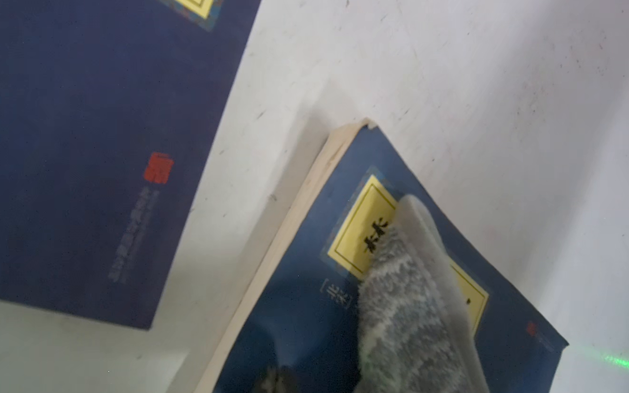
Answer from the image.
The white table at <467, 69> and the blue book at <298, 331>: which is further from the camera?
[a] the white table [b] the blue book
a
depth of pixel <530, 107>
[a] 27.7cm [b] 19.1cm [c] 40.1cm
b
Compare the depth of the grey cloth at <412, 340> and pixel <191, 50>; which is closer to the camera?
[a] the grey cloth at <412, 340> [b] pixel <191, 50>
b
How far does the camera sit from pixel <41, 168>?
[a] 6.2cm [b] 58.2cm [c] 13.1cm [d] 27.6cm
a
